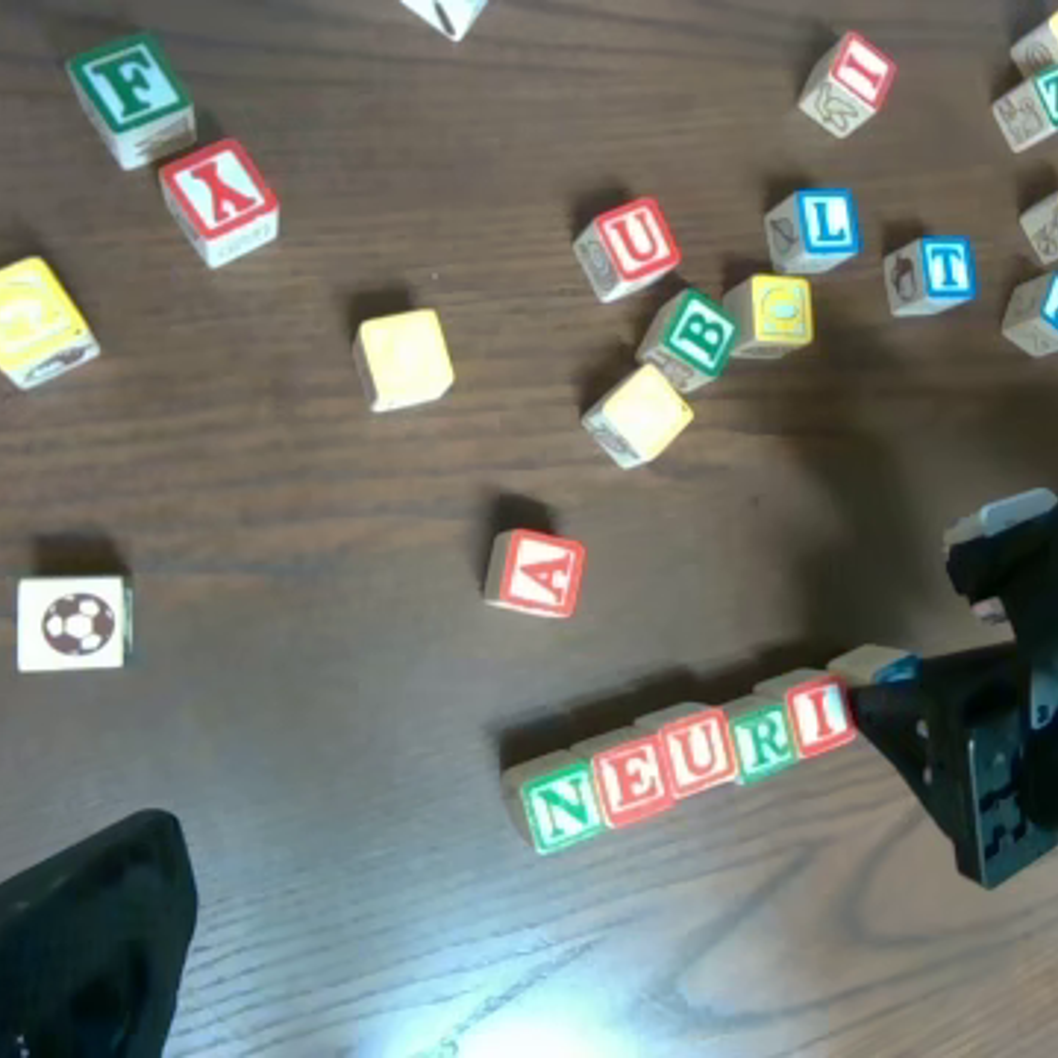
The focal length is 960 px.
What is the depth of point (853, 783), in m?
0.458
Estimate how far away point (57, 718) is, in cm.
33.9
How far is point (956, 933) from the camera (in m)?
0.474
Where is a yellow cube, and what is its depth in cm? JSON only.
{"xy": [401, 357], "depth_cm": 36.4}
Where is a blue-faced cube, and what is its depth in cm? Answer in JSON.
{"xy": [930, 274], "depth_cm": 46.0}
